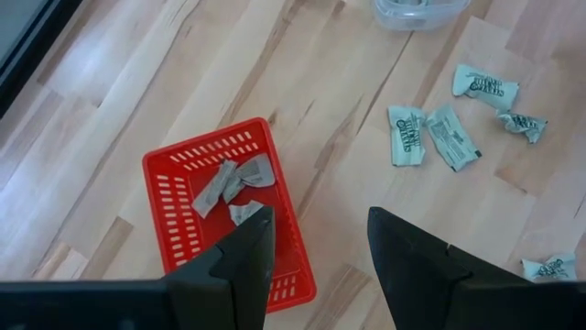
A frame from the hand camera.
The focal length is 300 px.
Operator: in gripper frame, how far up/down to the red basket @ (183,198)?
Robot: Down 7.1 cm
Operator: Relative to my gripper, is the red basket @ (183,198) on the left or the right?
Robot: Left
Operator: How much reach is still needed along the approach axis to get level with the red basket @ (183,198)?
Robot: 16.3 cm
